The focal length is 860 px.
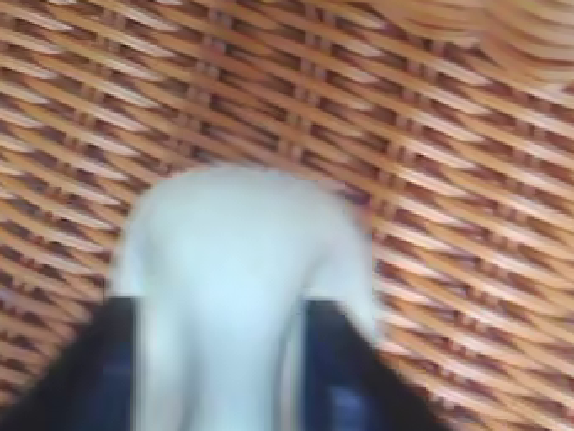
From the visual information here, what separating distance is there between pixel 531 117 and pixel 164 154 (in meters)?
0.071

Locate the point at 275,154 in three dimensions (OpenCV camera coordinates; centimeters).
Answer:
(-0.2, -1.2, 17.1)

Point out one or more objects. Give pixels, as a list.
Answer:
- egg yolk pastry (234,256)

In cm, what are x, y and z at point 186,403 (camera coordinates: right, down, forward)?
(-1.5, 2.8, 13.0)

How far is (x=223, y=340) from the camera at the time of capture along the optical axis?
0.429 ft

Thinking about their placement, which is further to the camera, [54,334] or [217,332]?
[54,334]

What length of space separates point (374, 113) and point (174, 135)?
1.58 inches

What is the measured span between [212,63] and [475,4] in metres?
0.053

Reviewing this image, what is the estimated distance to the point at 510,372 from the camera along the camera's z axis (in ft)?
0.561

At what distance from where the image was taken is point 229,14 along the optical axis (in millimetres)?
168

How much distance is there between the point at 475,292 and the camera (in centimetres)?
17.0

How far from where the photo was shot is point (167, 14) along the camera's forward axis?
0.171 m

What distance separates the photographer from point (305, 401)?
4.55 inches

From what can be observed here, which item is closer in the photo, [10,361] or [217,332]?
[217,332]

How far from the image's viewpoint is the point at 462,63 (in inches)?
6.46

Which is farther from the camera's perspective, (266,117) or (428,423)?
(266,117)

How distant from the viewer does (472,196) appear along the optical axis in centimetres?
16.8

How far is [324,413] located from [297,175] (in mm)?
71
